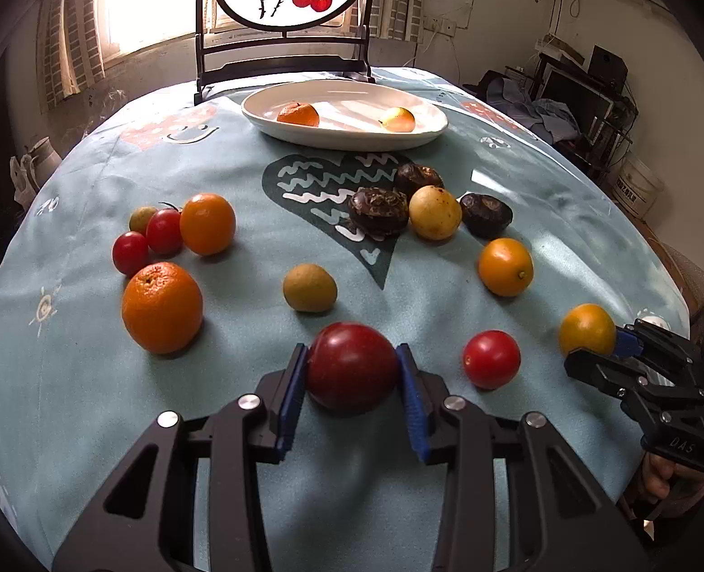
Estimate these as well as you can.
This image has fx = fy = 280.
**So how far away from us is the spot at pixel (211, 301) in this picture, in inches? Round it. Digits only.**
6

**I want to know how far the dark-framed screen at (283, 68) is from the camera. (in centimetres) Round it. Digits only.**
43

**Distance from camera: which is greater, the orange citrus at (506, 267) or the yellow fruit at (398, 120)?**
yellow fruit

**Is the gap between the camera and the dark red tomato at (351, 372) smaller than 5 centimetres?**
no

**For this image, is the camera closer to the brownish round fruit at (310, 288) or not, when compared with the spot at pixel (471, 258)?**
yes

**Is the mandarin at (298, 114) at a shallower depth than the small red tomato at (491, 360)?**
no

